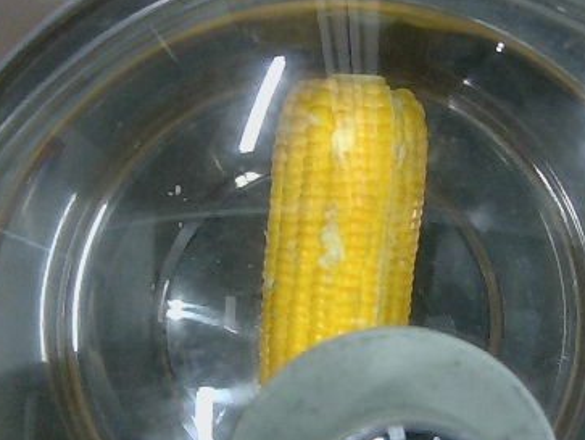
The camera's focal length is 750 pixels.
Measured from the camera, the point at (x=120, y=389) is 10 inches away.
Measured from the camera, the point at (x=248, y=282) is 11 inches away.
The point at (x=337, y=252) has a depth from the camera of 9 inches.
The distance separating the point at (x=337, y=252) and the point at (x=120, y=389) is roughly 4 inches.
